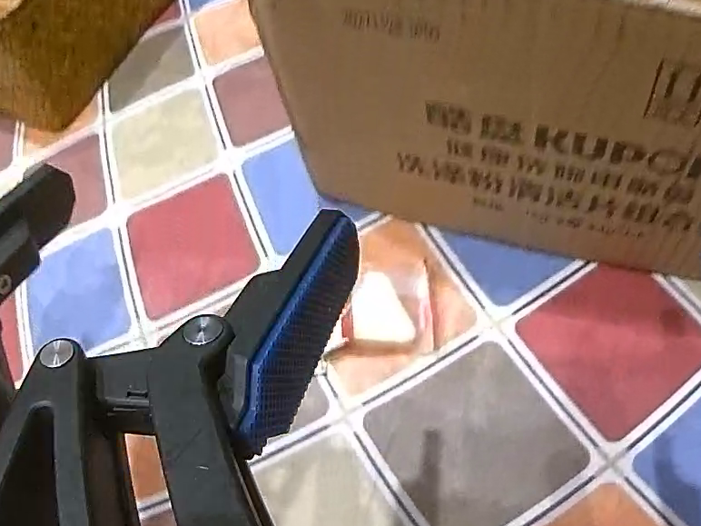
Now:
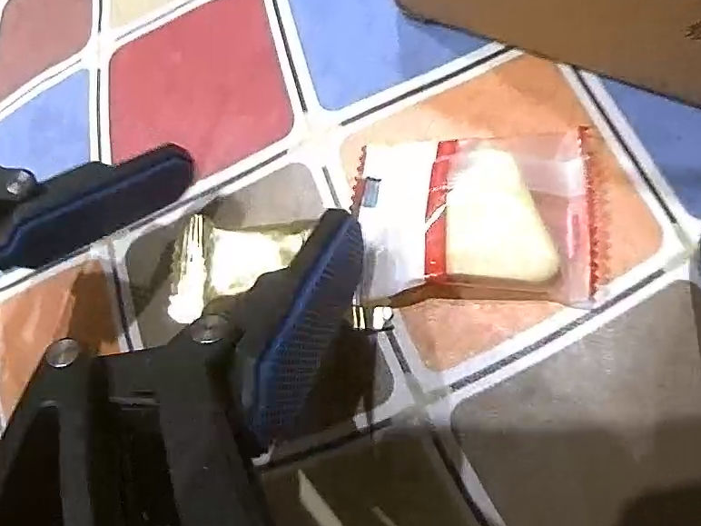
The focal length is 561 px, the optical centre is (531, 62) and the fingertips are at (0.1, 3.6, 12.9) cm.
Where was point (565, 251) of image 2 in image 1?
[419, 326]
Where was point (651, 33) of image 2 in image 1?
[457, 204]
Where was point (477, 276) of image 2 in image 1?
[371, 340]
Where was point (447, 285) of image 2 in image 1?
[355, 346]
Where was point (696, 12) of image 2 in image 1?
[472, 193]
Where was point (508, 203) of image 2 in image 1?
[386, 301]
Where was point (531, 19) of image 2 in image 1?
[393, 199]
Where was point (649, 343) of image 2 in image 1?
[473, 375]
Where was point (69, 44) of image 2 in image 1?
[90, 208]
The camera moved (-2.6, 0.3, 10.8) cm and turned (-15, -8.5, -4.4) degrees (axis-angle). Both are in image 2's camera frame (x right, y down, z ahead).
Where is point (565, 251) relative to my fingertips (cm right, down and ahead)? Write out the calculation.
In image 1: (419, 326)
Lens distortion: too large to triangulate
Estimated depth ≈ 12.0 cm
Right of the camera ≈ 0.8 cm
Down from the camera ≈ 4.2 cm
Offset = (right, down, depth) − fingertips = (0.8, 4.2, 12.0) − (0.1, 3.6, 12.9) = (0.7, 0.6, -0.9) cm
Is that point where the fingertips would close? yes
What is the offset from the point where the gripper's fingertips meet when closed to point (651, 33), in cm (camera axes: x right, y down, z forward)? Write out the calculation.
In image 1: (457, 204)
Lens distortion: small
Corrected for the turn = (457, 204) rotated by (15, 8.5, 4.4) degrees = (537, 51)
Shift in x = 537 − 651 = -114 px
Pixels from centre = 537 − 531 = 6 px
Depth = (focal length × move right − pixels from centre × move ahead) / shift = (561 × (-2.6) − 6 × 10.8) / (-114) = (-1458.6 − 64.8) / (-114) = -1523.4 / (-114) = 13.4 cm
Right of the camera = (x − centre x) × depth / focal length = (651 − 531) × 13.4 / 561 = 2.9 cm
Down from the camera = (y − centre y) × depth / focal length = (33 − 62) × 13.4 / 561 = -0.7 cm
Offset = (right, down, depth) − fingertips = (2.9, -0.7, 13.4) − (0.1, 3.6, 12.9) = (2.8, -4.3, 0.5) cm
Is that point where the fingertips would close? no
